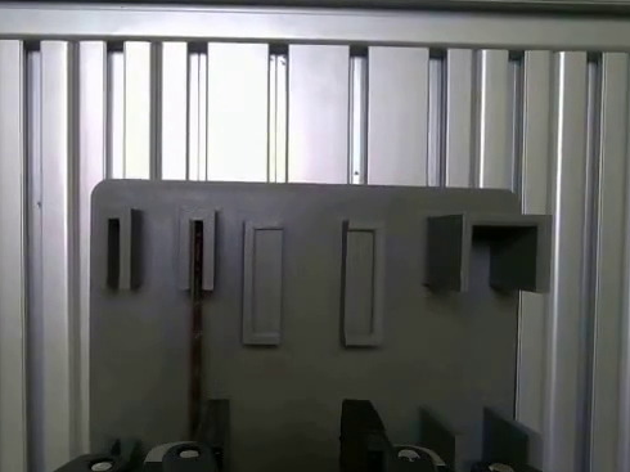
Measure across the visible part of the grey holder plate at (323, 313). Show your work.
Physical size: about 20.7 cm
Edge pixels: (90, 361), (515, 371)
Size in pixels = sqrt((515 - 90)^2 + (371 - 361)^2) = 425 px
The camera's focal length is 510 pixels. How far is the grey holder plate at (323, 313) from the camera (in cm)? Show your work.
Distance from the camera = focal length * physical size / size in pixels = 510 * 20.7 / 425 = 24.8 cm
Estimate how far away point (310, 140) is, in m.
0.25
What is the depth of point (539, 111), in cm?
25.0
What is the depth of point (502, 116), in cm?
24.9
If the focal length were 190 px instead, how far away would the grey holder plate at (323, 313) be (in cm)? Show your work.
Distance from the camera = focal length * physical size / size in pixels = 190 * 20.7 / 425 = 9.3 cm
